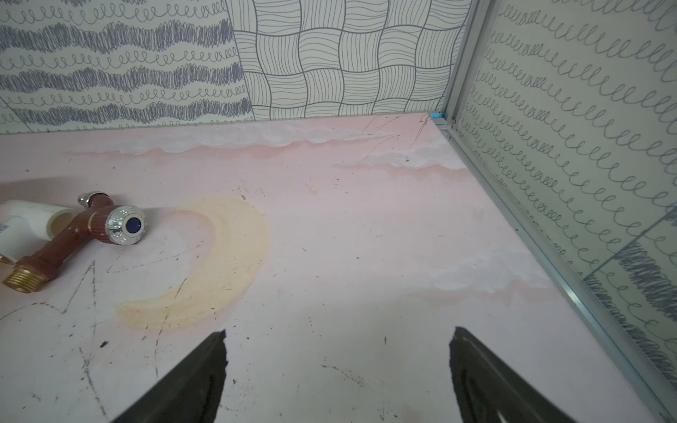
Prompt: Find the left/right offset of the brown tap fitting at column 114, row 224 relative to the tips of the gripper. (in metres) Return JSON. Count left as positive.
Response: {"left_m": 0.215}

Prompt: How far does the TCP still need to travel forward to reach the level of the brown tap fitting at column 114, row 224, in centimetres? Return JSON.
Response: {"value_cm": 13.2}

